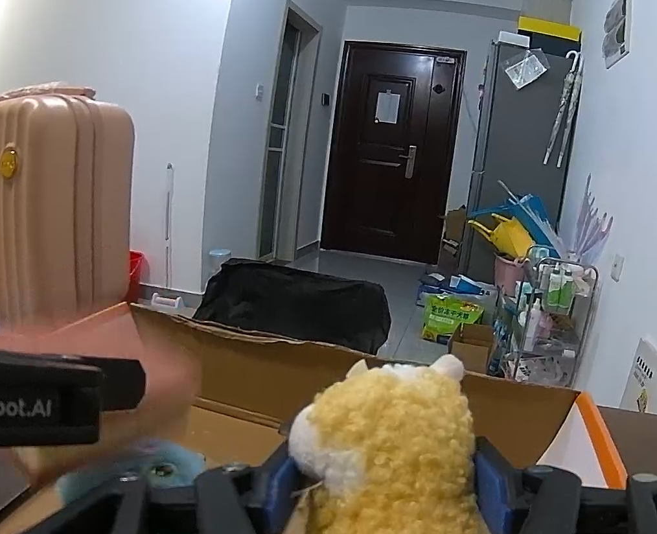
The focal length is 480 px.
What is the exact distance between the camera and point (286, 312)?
1.184 metres

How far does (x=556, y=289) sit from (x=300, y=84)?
9.649 ft

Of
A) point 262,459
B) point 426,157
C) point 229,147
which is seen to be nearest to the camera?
point 262,459

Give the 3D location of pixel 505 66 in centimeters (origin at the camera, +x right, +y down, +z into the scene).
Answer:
(97.9, -120.2, 251.5)

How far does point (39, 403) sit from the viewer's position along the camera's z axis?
9.3 cm

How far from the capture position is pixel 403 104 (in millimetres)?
4352

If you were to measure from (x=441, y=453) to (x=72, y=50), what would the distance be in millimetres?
3525

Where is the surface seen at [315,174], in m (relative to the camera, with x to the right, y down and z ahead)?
(-0.127, -0.859, 4.418)

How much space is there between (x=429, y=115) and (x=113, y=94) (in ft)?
9.189

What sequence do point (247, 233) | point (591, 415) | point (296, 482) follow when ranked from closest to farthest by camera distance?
point (296, 482) → point (591, 415) → point (247, 233)

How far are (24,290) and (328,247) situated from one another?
14.668ft

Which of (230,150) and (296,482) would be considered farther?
(230,150)

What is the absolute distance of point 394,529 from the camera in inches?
3.89

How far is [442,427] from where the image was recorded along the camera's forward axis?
0.114 metres

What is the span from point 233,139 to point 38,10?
201.6 centimetres

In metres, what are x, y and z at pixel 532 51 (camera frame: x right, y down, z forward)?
(1.134, -1.302, 2.444)

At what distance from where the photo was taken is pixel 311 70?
381.2 cm

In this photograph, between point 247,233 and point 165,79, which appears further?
point 247,233

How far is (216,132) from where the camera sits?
2637mm

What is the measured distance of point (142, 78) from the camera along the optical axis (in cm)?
261.2

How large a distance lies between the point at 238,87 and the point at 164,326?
271.9 cm

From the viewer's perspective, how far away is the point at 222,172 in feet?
9.202

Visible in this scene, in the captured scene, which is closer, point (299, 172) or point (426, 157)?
point (299, 172)
